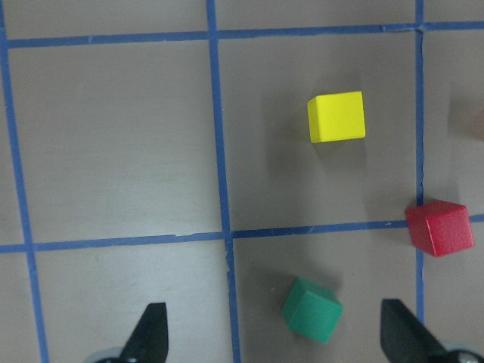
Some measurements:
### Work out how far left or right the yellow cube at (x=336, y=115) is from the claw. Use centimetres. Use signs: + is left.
-8.6

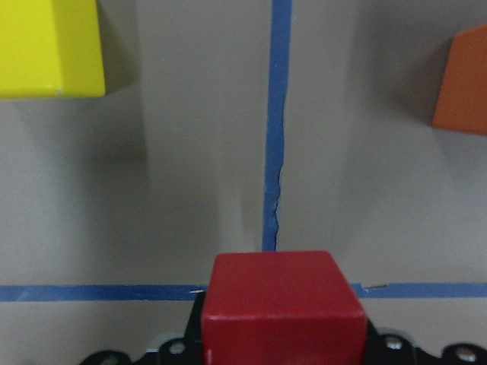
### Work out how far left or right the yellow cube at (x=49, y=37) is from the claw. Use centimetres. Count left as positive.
+8.2

